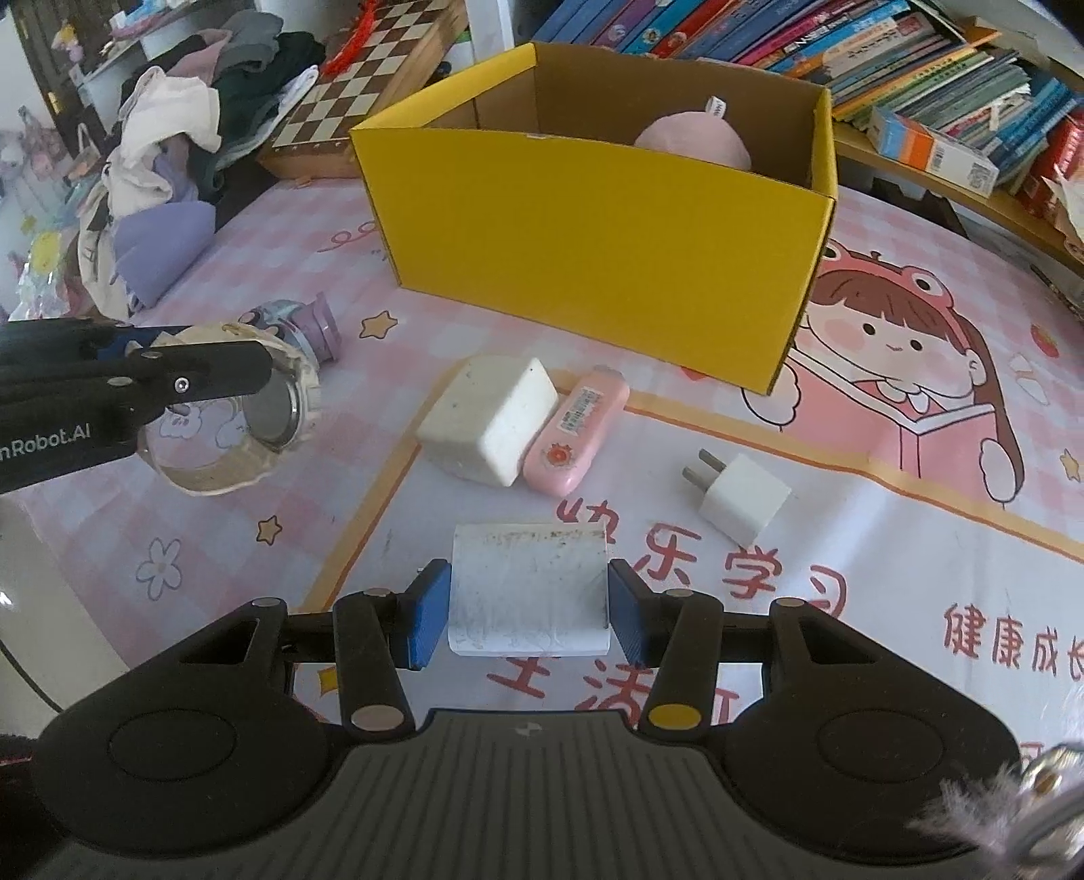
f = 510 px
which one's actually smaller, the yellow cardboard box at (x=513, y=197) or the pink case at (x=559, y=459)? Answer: The pink case
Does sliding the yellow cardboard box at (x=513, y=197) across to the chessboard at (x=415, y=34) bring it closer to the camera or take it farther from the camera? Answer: Farther
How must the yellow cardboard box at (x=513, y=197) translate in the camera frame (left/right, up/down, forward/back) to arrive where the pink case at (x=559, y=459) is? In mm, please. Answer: Right: 19 millimeters / down: 123 millimeters / back: 5 millimeters
